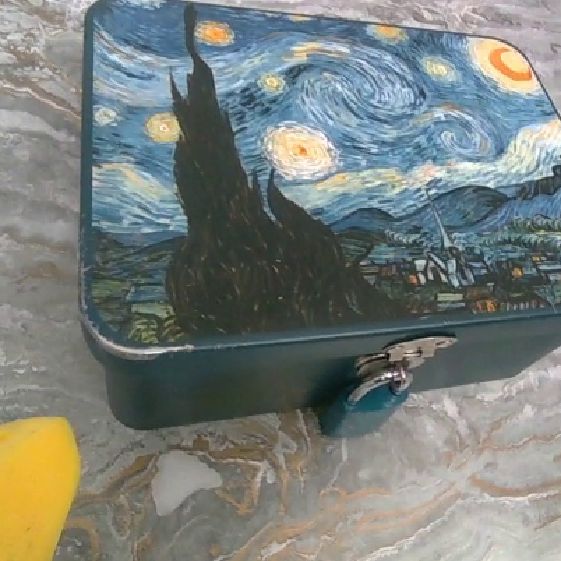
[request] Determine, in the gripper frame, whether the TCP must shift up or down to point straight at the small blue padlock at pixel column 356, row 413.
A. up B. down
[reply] B
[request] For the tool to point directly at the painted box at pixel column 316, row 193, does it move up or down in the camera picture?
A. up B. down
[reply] A
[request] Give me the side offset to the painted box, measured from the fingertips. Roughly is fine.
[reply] left: 1 cm
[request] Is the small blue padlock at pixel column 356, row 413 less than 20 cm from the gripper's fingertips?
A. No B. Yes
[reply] B
